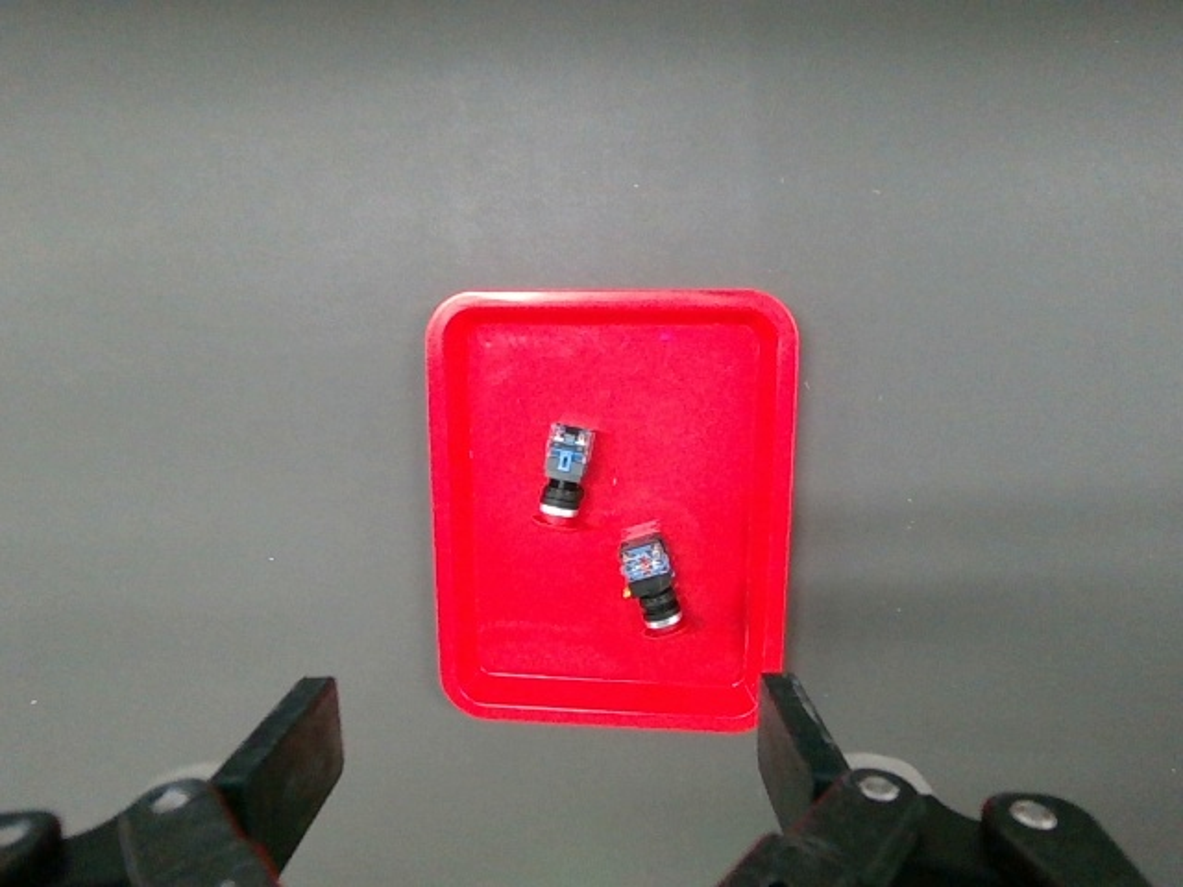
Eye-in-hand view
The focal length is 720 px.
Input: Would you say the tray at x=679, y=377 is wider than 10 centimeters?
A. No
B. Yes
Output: B
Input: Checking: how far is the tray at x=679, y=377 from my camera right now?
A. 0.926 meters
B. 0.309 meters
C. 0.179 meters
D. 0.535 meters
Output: D
